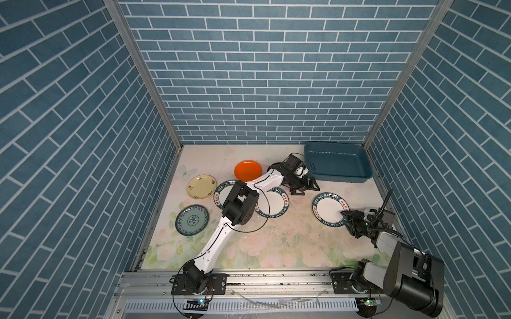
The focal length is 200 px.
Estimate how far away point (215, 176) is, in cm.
109.6
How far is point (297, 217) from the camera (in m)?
0.938
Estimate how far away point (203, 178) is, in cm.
107.7
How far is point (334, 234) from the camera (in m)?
0.888
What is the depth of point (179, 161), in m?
1.168
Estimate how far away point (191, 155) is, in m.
1.211
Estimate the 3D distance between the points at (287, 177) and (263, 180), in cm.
14.6
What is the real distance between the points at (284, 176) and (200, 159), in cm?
60.6
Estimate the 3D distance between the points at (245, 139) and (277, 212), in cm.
53.4
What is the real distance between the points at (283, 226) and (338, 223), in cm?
24.9
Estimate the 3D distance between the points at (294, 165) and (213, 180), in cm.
45.9
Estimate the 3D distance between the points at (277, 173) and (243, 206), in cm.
22.0
